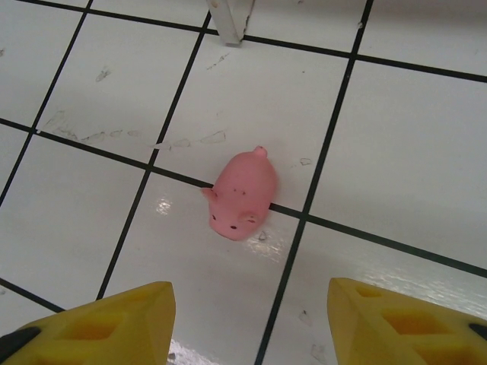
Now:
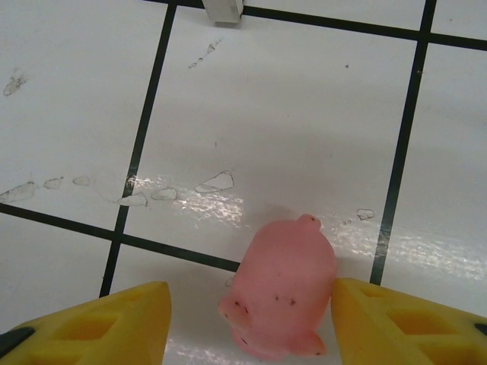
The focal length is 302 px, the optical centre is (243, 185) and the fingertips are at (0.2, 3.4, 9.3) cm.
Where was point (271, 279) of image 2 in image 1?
[233, 179]
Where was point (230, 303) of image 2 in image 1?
[208, 192]
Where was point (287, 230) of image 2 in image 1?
[247, 154]
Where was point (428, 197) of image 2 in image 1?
[347, 153]
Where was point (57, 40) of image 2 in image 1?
[131, 51]
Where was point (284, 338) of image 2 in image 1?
[235, 211]
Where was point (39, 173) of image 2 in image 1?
[108, 127]
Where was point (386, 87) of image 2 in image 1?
[327, 85]
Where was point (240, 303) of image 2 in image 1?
[213, 190]
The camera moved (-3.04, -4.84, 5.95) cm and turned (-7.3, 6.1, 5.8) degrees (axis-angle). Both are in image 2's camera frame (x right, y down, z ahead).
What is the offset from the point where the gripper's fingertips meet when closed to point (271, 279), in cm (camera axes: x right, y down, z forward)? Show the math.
Same point in image 1: (233, 179)
Lens distortion: small
Corrected for the turn = (233, 179) rotated by (7.3, -6.1, -5.8) degrees = (198, 143)
Shift in y = 143 - 279 = -136 px
Pixels from centre = 143 - 185 = -42 px
Depth = (focal length × move down - pixels from centre × move ahead) / shift = (302 × (-4.84) - (-42) × 5.95) / (-136) = (-1461.68 - (-249.9)) / (-136) = -1211.78 / (-136) = 8.9 cm
Right of the camera = (x - centre x) × depth / focal length = (271 - 243) × 8.9 / 302 = 0.8 cm
Down from the camera = (y - centre y) × depth / focal length = (279 - 185) × 8.9 / 302 = 2.8 cm
Offset = (right, down, depth) - fingertips = (0.8, 2.8, 8.9) - (0.2, 3.4, 9.3) = (0.6, -0.6, -0.4) cm
Would closing now pinch that exact spot? yes
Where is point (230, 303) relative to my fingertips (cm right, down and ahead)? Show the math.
Same point in image 1: (208, 192)
Lens distortion: small
Corrected for the turn = (208, 192) rotated by (7.3, -6.1, -5.8) degrees = (174, 158)
Shift in y = 158 - 303 = -145 px
Pixels from centre = 158 - 185 = -27 px
Depth = (focal length × move down - pixels from centre × move ahead) / shift = (302 × (-4.84) - (-27) × 5.95) / (-145) = (-1461.68 - (-160.65)) / (-145) = -1301.03 / (-145) = 9.0 cm
Right of the camera = (x - centre x) × depth / focal length = (230 - 243) × 9.0 / 302 = -0.4 cm
Down from the camera = (y - centre y) × depth / focal length = (303 - 185) × 9.0 / 302 = 3.5 cm
Offset = (right, down, depth) - fingertips = (-0.4, 3.5, 9.0) - (0.2, 3.4, 9.3) = (-0.6, 0.1, -0.3) cm
Would closing now pinch that exact spot? yes
